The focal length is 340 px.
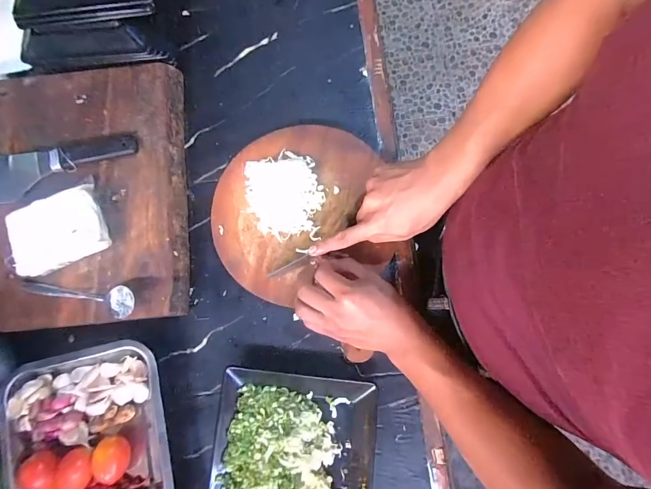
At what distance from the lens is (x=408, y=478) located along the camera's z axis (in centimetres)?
42.1

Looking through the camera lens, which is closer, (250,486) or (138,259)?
(250,486)

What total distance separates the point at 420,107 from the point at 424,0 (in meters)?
0.50

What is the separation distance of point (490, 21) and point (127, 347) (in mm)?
1726

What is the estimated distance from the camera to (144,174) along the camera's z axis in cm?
47.3

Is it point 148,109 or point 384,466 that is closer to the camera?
point 384,466

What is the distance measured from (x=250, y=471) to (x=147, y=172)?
415 mm

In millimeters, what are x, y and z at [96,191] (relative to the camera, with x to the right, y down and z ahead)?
(-317, -74, 467)

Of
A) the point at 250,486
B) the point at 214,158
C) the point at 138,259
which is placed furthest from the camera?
the point at 214,158

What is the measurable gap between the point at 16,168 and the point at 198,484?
1.617ft

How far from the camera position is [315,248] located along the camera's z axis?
427 mm

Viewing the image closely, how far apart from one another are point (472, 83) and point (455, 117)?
16.0 cm

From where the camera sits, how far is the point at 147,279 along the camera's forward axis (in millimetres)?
450

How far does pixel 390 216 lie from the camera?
1.245ft

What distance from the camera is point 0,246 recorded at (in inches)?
18.07

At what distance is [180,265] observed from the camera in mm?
463

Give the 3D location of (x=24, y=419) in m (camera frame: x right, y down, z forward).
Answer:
(-0.383, 0.223, 0.428)

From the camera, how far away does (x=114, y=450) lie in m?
0.42

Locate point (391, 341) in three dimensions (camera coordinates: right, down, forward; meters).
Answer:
(0.077, 0.112, 0.389)

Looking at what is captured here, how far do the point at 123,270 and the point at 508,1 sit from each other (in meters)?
1.77

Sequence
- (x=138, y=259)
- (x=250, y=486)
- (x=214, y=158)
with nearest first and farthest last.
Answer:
(x=250, y=486), (x=138, y=259), (x=214, y=158)

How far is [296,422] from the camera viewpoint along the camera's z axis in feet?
1.37

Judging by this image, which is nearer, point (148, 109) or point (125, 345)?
point (125, 345)
